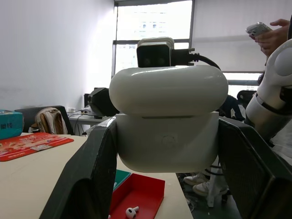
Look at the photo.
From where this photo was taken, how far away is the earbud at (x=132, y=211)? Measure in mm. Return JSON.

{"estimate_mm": 302}

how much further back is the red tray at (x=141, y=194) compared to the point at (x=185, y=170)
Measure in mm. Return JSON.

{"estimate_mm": 298}

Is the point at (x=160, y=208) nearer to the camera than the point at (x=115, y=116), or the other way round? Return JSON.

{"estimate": "point at (x=115, y=116)"}

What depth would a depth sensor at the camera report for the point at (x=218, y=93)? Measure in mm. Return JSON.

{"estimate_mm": 75}

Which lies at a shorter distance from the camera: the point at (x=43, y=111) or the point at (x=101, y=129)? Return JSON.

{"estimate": "point at (x=101, y=129)"}

